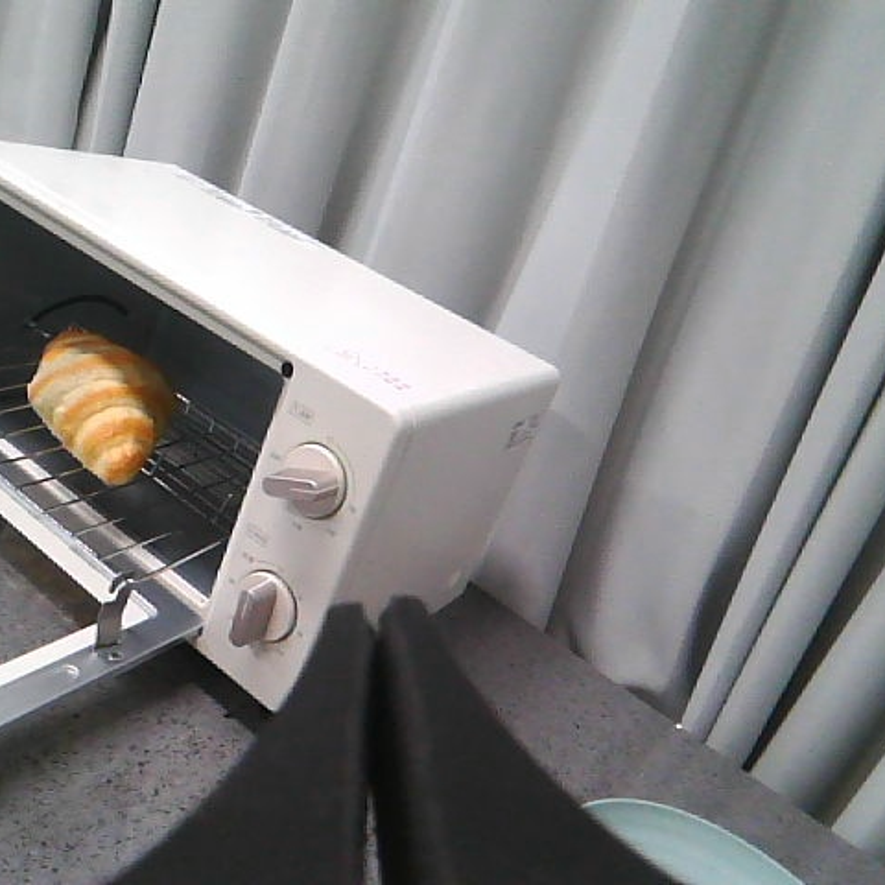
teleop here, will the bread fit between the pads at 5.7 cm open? no
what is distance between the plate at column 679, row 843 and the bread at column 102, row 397 41.2 cm
